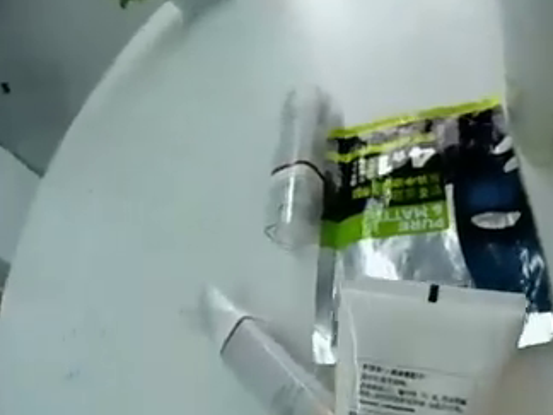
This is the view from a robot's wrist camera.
Checking the spot at (482,253) against the spot at (190,40), the one with less depth is the spot at (482,253).
The direct distance between the spot at (89,359) and the spot at (98,407) works out to 0.051 metres.
Of the spot at (89,359) and the spot at (178,364), the camera is farther from the spot at (89,359).
Looking through the camera, the spot at (222,233) is about 0.263 metres away.
In camera coordinates, the spot at (176,311) has a depth of 0.251 metres.
Seen from the camera, the spot at (98,407) lies at a depth of 0.263 metres.
